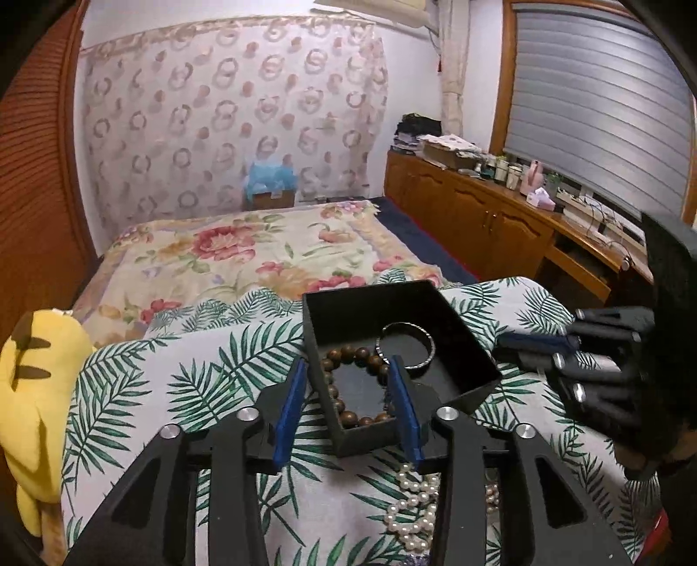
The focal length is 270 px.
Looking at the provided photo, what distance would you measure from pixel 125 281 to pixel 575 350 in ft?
3.454

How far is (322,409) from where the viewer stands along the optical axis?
0.196m

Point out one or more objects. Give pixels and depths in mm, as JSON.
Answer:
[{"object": "wooden cabinet", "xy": [487, 213], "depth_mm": 1323}, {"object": "cardboard box", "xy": [272, 199], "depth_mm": 1669}]

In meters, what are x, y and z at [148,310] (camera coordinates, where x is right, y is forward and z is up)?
(-0.581, 0.623, -0.042)

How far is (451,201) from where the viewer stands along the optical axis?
5.091 ft

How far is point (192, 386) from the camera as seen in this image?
201 millimetres

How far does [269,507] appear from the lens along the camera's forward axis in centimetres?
13.5

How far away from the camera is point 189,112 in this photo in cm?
124.7

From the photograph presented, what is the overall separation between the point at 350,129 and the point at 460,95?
3.108ft

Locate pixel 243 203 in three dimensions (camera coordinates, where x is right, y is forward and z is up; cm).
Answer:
(-78.2, 181.6, 69.8)

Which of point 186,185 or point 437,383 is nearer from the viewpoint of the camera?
point 437,383

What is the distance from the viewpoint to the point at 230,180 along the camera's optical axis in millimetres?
1683

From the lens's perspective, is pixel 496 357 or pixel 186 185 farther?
pixel 186 185

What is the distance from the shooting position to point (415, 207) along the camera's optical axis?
74.75 inches

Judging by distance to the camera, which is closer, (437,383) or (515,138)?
(437,383)

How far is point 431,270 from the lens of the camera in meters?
0.927

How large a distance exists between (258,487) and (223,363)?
0.120 meters

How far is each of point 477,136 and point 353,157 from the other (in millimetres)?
1005
